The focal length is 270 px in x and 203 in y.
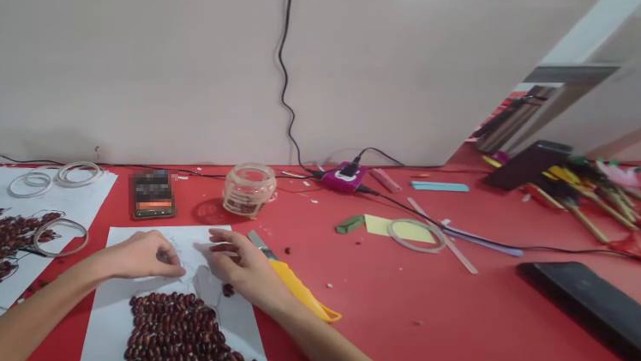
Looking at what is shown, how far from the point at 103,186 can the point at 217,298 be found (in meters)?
0.35

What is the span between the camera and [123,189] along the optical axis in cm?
43.8

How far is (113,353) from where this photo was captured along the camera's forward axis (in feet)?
0.77

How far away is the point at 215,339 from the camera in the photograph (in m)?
0.30

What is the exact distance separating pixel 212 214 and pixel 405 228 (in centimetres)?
34.3

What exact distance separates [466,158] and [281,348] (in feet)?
2.66

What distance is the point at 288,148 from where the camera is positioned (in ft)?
2.09

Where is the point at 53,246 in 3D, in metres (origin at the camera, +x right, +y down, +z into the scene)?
(-0.382, 0.138, 0.287)

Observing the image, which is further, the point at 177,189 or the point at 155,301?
the point at 177,189

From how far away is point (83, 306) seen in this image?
25.0 centimetres

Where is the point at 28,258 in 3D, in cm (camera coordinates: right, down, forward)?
(-39.9, 15.6, 25.7)

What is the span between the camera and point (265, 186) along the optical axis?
448 millimetres

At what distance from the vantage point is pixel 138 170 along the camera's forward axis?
1.628 ft

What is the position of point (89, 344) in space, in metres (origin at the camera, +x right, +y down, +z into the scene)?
(-0.243, 0.256, 0.229)

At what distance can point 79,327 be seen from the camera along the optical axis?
0.763ft

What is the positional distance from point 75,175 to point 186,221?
0.933 ft

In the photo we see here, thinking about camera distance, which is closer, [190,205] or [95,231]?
[95,231]

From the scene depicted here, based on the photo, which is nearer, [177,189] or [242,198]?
[242,198]

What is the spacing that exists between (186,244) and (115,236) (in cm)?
12.1

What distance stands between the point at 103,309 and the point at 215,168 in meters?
0.42

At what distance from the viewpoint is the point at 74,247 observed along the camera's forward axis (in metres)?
0.30
